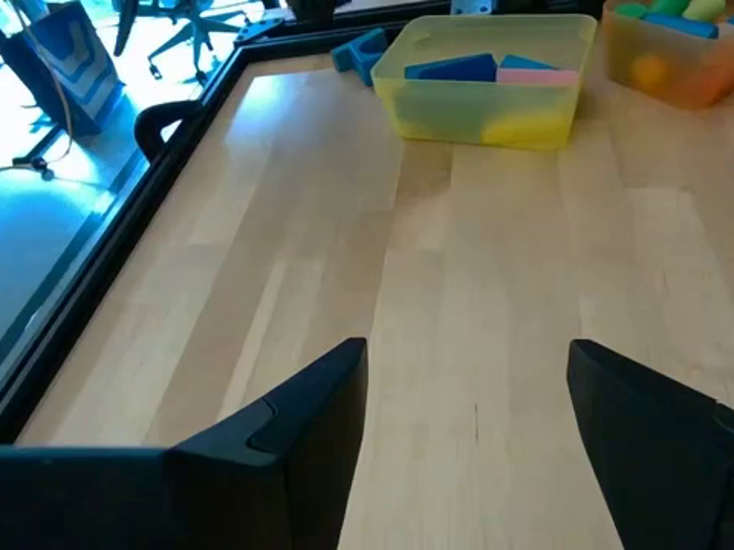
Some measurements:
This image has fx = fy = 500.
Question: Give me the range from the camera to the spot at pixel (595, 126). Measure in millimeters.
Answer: Roughly 432 mm.

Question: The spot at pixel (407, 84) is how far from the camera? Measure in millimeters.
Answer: 430 mm from the camera.

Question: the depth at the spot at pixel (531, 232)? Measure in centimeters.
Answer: Looks like 36.7 cm.

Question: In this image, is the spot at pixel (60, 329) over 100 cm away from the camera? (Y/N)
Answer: N

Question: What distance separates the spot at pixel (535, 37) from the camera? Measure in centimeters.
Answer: I'd estimate 46.9 cm.

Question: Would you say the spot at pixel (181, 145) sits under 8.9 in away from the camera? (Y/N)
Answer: N

